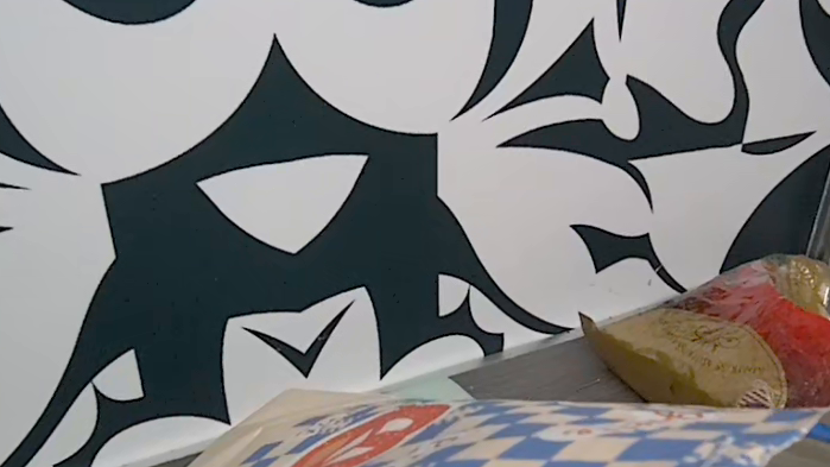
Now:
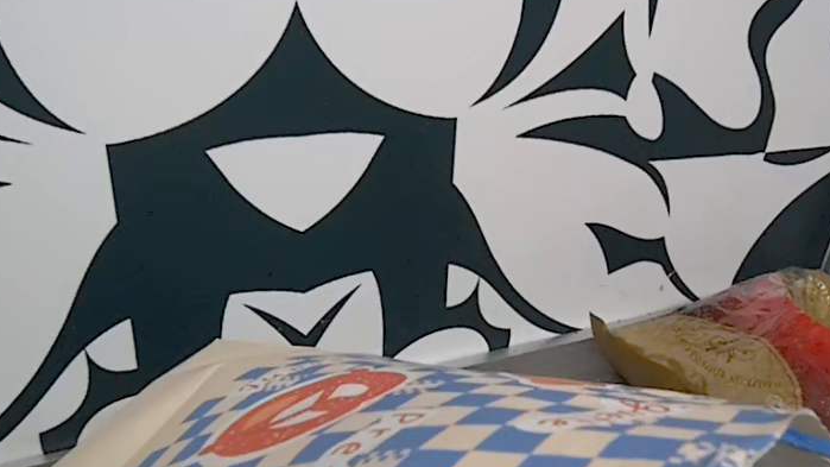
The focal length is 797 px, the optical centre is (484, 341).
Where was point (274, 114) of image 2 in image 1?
[260, 143]
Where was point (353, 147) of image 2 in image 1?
[338, 169]
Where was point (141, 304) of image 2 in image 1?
[144, 334]
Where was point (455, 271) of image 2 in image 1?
[445, 281]
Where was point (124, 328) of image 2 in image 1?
[128, 358]
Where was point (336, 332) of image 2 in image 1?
[334, 347]
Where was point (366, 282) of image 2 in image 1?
[359, 297]
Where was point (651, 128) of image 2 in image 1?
[628, 129]
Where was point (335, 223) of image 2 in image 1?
[325, 244]
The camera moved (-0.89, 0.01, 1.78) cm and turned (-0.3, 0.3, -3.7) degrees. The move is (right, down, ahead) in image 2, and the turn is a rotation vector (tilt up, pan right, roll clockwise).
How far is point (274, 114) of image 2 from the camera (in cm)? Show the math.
Same point in image 1: (260, 143)
Lens distortion: small, but non-square pixels can throw off triangulation
Depth: about 50.5 cm
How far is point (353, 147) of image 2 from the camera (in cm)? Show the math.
Same point in image 1: (338, 169)
Lens distortion: small, but non-square pixels can throw off triangulation
Depth: about 54.3 cm
